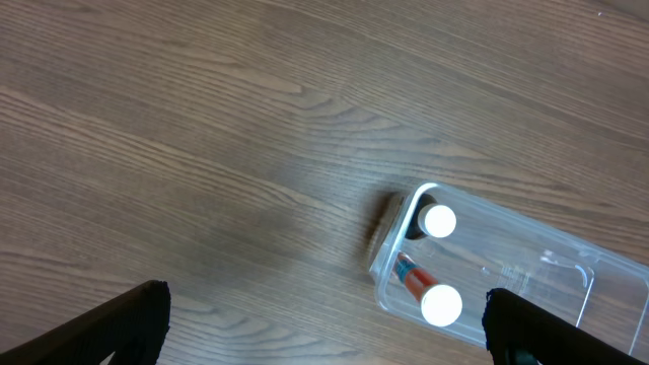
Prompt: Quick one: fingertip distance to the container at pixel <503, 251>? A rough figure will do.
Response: about 40 cm

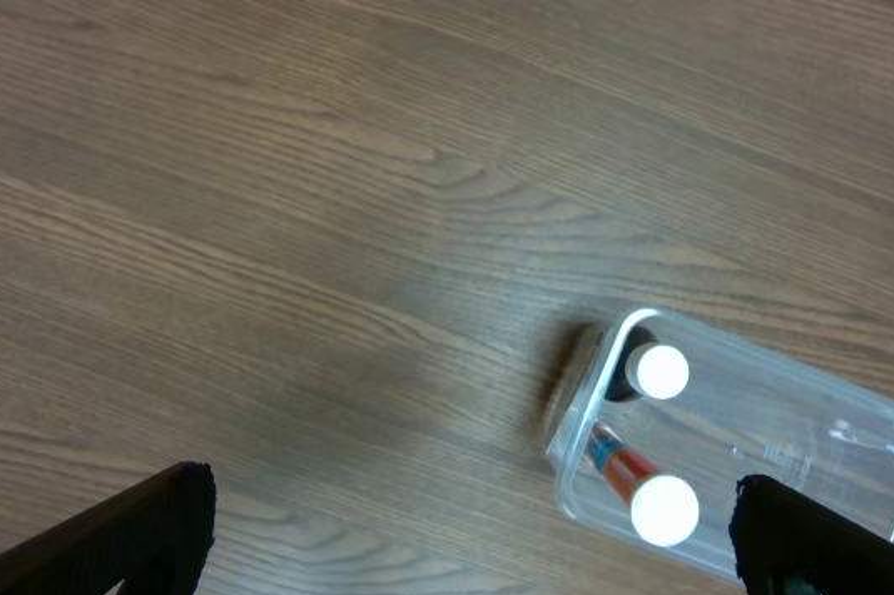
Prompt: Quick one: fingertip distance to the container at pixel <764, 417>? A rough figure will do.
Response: about 40 cm

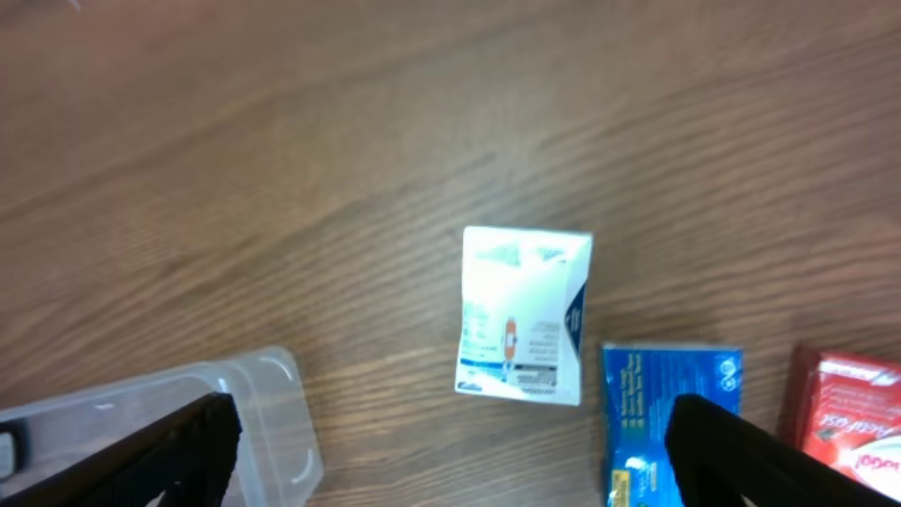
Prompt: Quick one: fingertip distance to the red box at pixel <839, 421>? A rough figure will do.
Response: about 30 cm

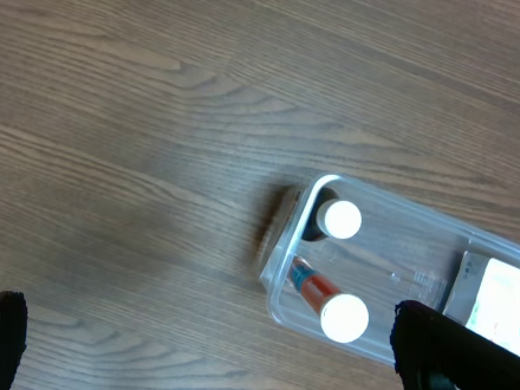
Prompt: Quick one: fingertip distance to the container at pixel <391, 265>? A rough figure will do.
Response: about 39 cm

